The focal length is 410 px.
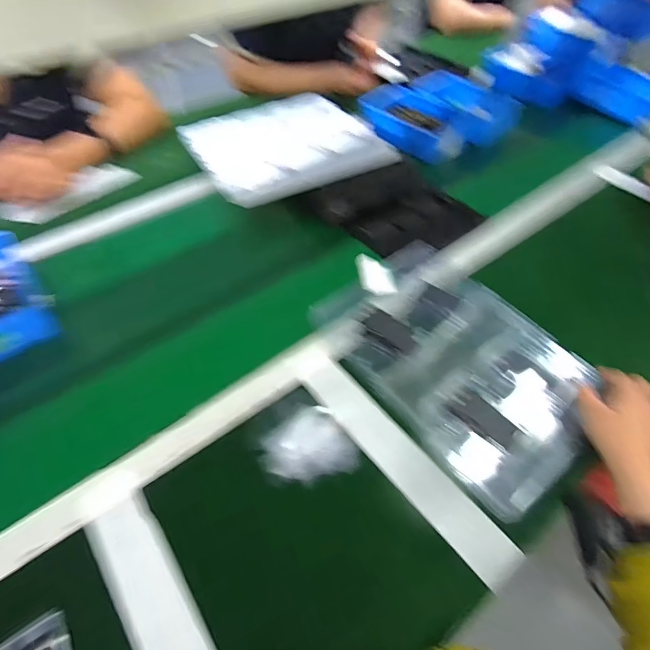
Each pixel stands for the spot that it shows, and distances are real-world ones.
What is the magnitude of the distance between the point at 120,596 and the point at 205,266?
54.7cm

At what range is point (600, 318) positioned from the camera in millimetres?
646

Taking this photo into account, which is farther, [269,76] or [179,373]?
[269,76]

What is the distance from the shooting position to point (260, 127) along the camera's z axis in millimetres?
833

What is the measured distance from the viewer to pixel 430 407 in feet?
1.62

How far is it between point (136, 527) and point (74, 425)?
35.6 cm

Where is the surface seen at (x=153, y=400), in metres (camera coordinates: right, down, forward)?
(-0.316, 0.138, 0.749)

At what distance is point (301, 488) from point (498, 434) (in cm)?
22.7

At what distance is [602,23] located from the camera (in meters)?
1.13

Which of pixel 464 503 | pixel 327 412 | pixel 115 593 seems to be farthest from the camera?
pixel 327 412

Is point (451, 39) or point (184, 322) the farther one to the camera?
point (451, 39)

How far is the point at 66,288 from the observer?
66.4cm

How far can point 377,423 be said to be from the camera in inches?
19.34

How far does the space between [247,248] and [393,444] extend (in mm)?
487

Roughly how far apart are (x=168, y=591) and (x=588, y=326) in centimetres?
68.6

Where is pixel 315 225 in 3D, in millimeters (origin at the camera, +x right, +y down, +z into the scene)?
(-18, -190, 773)

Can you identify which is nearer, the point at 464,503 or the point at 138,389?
the point at 464,503

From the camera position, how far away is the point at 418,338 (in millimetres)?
549

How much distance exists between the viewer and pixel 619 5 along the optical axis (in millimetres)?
1083

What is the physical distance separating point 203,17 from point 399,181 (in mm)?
518

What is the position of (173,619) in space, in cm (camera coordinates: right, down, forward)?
(-13.7, 26.7, 36.9)

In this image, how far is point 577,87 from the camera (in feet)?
3.54

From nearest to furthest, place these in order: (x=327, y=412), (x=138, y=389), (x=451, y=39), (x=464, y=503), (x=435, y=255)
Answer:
(x=464, y=503), (x=327, y=412), (x=435, y=255), (x=138, y=389), (x=451, y=39)
